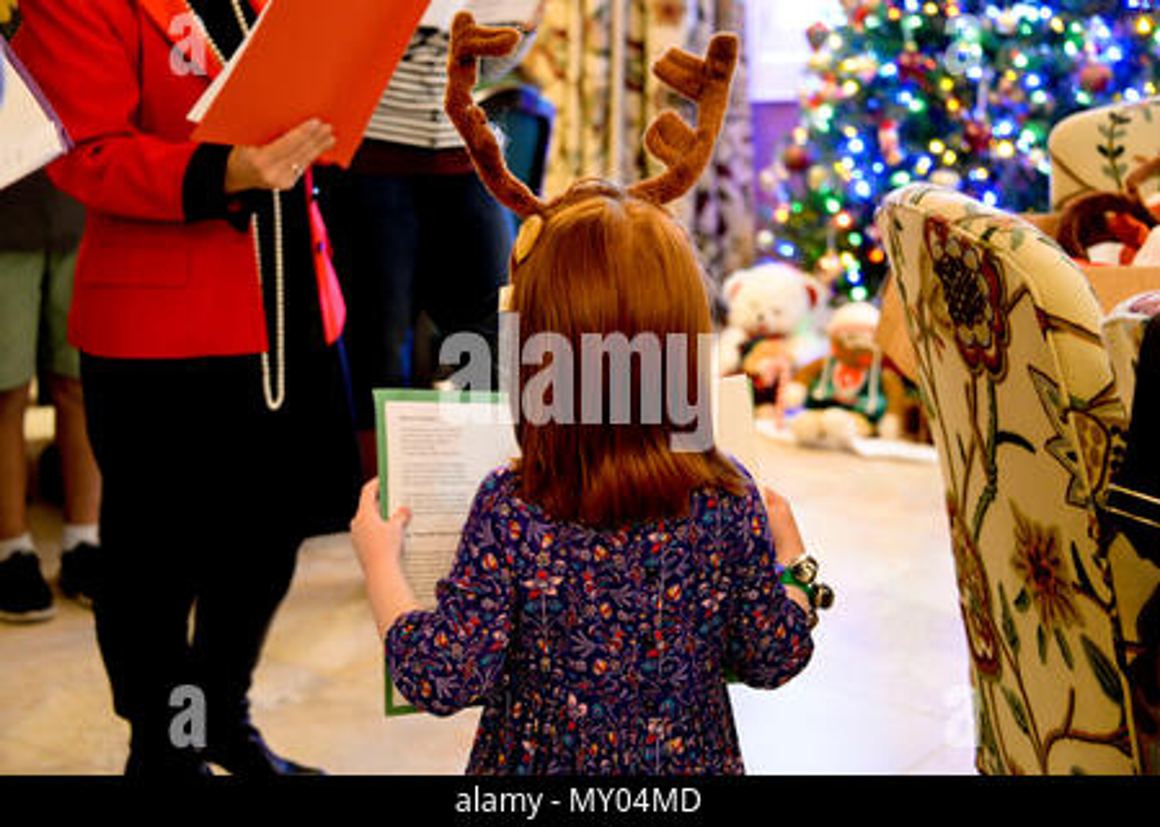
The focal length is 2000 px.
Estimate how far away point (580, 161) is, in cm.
518.4
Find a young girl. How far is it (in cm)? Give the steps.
Location: (600, 541)
Opposite edges: (590, 774), (621, 189)
Size in the image = √((621 - 590)² + (774 - 189)²) = 586 px
True size ≈ 48.5 cm
Depth = focal length × true size / size in the image = 2000 × 48.5 / 586 = 165.5 cm
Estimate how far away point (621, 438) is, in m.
1.658
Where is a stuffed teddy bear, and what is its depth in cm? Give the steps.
Location: (768, 329)
Opposite edges: (758, 414), (776, 264)
Size in the image = √((776 - 758)² + (414 - 264)²) = 151 px
True size ≈ 34.7 cm
Depth = focal length × true size / size in the image = 2000 × 34.7 / 151 = 459.6 cm
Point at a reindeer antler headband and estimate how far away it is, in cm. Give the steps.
Location: (657, 138)
Opposite edges: (450, 117), (722, 120)
Size in the image = √((722 - 450)² + (120 - 117)²) = 272 px
True size ≈ 23.3 cm
Depth = focal length × true size / size in the image = 2000 × 23.3 / 272 = 171.3 cm
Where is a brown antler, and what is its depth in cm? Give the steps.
Location: (476, 115)
Opposite edges: (461, 11), (515, 213)
Size in the image = √((515 - 461)² + (213 - 11)²) = 209 px
True size ≈ 17.9 cm
Depth = focal length × true size / size in the image = 2000 × 17.9 / 209 = 171.3 cm
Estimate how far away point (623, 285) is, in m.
1.617
